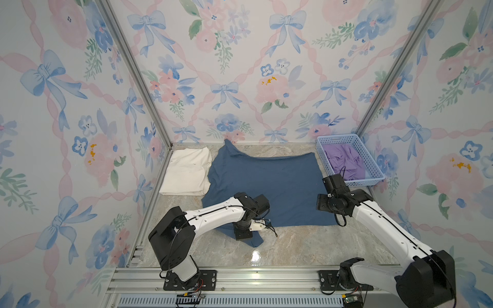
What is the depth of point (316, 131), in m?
1.21
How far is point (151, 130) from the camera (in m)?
1.08
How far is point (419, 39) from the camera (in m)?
0.77
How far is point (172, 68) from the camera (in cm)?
90.1
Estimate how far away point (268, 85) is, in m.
0.96
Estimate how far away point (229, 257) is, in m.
0.81
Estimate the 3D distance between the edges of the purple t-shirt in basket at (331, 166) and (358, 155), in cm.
20.7
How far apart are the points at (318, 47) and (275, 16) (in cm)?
22.4
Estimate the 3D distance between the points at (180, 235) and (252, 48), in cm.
80.1
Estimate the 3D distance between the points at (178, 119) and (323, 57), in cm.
82.8
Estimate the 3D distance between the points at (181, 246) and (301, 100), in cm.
91.0
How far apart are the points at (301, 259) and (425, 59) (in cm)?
94.3
